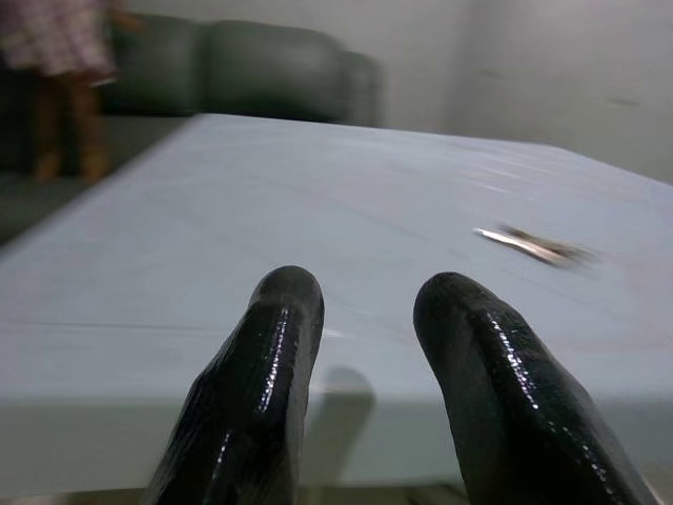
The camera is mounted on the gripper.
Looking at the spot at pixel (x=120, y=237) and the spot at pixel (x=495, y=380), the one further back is the spot at pixel (x=120, y=237).
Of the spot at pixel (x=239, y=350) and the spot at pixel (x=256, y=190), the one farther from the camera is the spot at pixel (x=256, y=190).
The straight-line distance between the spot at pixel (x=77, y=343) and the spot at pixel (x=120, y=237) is 10.9 cm.
